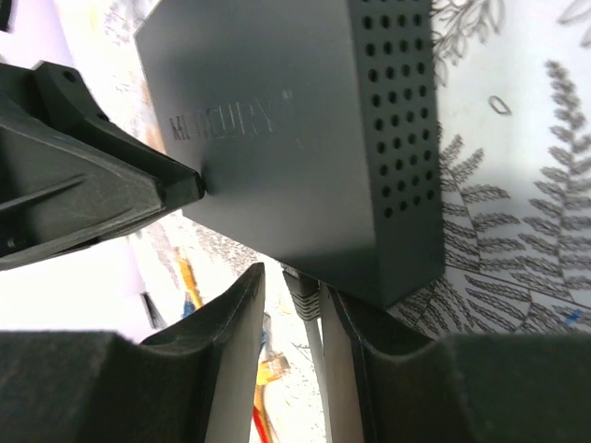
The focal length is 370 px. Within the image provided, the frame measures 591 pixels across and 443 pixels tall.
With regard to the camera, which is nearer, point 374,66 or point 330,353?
point 374,66

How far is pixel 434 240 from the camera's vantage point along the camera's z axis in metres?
0.096

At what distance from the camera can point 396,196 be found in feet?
0.281

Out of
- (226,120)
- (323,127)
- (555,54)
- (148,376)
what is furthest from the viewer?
(226,120)

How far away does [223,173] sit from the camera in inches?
5.81

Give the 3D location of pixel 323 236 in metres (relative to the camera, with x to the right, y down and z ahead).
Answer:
(0.008, 0.004, 0.103)

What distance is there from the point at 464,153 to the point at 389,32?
0.033 m

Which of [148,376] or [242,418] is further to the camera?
[242,418]

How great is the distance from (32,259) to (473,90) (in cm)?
17.6

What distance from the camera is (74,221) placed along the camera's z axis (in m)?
0.154

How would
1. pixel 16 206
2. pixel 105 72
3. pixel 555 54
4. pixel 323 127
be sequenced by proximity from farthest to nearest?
pixel 105 72 > pixel 16 206 > pixel 323 127 > pixel 555 54

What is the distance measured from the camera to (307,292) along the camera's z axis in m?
0.144

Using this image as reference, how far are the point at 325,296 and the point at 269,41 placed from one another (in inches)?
2.93

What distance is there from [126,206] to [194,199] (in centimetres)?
3.1

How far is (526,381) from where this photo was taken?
3.1 centimetres

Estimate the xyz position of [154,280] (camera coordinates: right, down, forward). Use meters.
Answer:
(-0.233, 0.098, 0.605)

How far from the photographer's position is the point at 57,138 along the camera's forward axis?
148mm

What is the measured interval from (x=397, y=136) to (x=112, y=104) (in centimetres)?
43.7

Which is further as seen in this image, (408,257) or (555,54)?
(408,257)

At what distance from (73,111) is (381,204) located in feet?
0.577

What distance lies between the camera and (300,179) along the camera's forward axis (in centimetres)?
10.3

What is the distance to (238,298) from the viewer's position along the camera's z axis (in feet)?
0.334

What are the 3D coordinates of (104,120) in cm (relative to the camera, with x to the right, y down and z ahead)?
(-10.3, -5.5, 19.7)
